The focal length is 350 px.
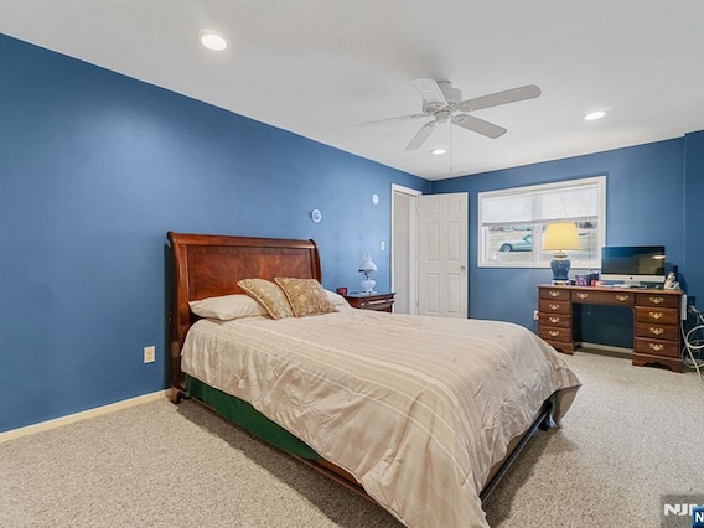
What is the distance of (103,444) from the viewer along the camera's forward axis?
207 centimetres

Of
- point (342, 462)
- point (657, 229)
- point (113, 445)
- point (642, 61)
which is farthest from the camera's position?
point (657, 229)

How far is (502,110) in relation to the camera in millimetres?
3193

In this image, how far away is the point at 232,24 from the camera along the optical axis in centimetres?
202

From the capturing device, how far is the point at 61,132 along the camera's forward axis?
2319 millimetres

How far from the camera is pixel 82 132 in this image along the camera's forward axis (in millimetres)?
2407

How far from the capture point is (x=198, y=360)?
98.7 inches

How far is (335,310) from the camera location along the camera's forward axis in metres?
3.20

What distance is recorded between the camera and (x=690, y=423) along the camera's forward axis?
7.95 feet

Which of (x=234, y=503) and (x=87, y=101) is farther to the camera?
(x=87, y=101)

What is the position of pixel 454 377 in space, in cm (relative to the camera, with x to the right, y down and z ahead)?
(42, 47, 147)

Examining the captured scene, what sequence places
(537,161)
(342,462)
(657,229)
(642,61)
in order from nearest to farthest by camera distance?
(342,462), (642,61), (657,229), (537,161)

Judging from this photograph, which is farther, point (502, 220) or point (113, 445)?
point (502, 220)

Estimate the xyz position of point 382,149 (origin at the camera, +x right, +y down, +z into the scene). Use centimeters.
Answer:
(37, -142, 434)

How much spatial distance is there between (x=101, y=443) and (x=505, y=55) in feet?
11.7

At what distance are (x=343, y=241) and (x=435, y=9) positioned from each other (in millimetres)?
2784

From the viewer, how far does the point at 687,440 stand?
2196 millimetres

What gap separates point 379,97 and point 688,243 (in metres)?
3.65

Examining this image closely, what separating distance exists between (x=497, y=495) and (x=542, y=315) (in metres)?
3.21

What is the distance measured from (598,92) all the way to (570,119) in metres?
0.55

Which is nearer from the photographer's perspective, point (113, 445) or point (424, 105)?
point (113, 445)

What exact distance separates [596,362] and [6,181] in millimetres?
5365

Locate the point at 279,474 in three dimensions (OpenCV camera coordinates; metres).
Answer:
(-0.38, 1.11, 1.84)
